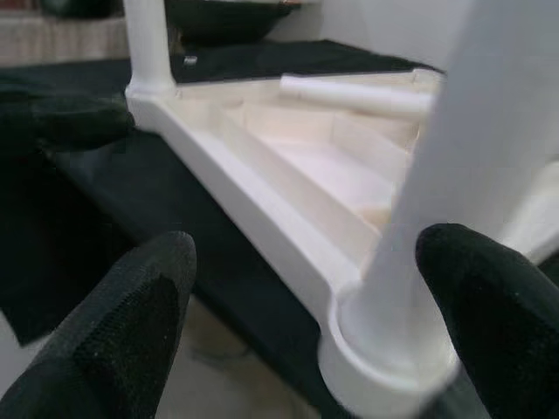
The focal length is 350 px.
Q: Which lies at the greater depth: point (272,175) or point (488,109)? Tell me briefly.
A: Depth comparison of point (272,175) and point (488,109): the farther is point (272,175).
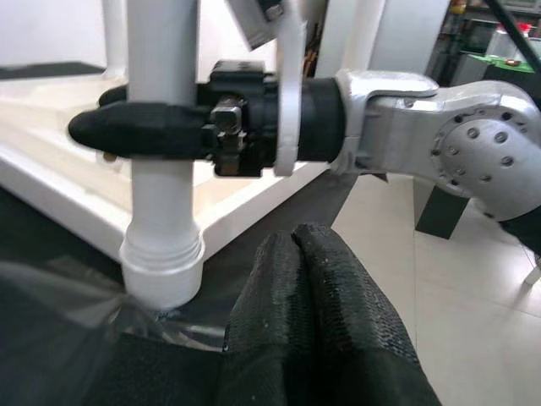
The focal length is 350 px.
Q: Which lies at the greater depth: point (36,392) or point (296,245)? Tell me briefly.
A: Depth comparison of point (36,392) and point (296,245): the farther is point (36,392).
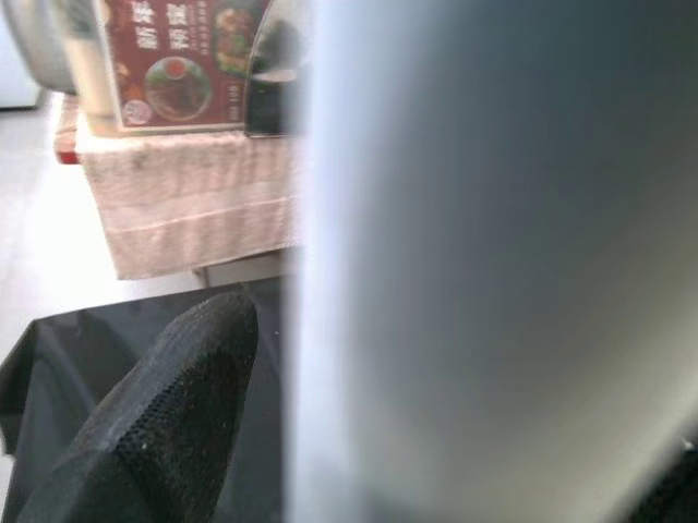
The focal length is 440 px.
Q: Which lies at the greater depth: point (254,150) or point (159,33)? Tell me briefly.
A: Depth comparison of point (254,150) and point (159,33): the farther is point (254,150).
